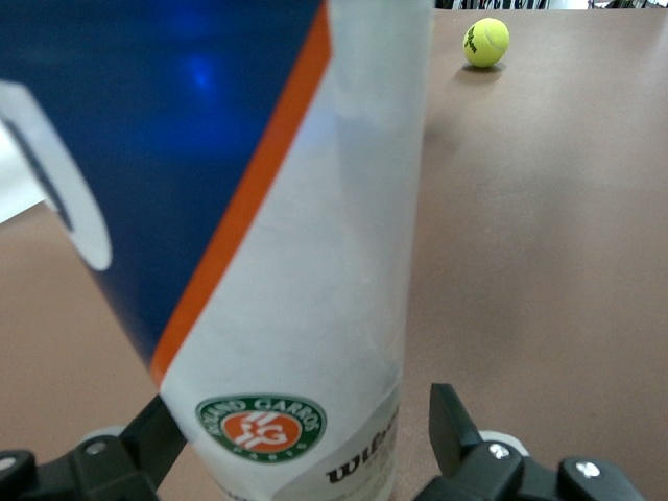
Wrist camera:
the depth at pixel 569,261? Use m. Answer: 0.290m.
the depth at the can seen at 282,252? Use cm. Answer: 7.7cm.
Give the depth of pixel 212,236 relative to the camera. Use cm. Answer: 7.3cm.
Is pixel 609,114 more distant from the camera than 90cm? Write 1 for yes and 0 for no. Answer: 0
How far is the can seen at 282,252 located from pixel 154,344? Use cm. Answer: 3.9cm.
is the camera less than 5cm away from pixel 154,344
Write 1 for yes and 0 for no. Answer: 0
